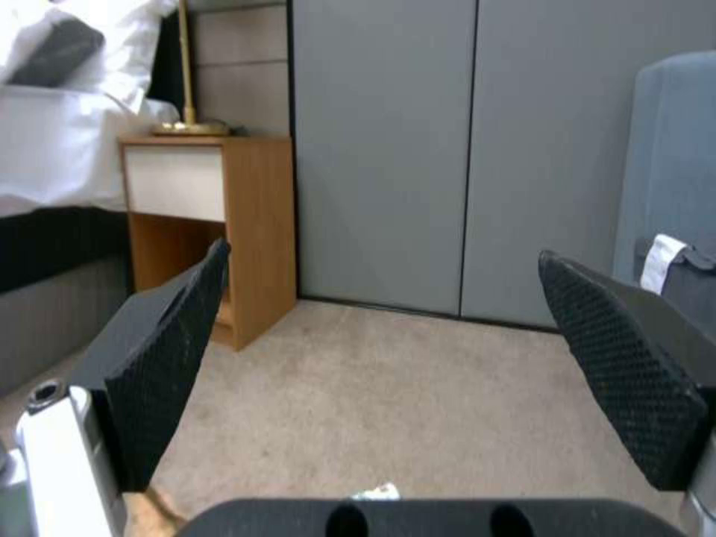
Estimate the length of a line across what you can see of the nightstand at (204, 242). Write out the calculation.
Real size ≈ 48.9 cm
Endpoints: (131, 245), (294, 239)
Apparent size = √((294 − 131)² + (245 − 239)²) = 163 px
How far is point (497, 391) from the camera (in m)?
0.830
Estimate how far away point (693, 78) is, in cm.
75.4
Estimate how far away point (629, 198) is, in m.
0.887
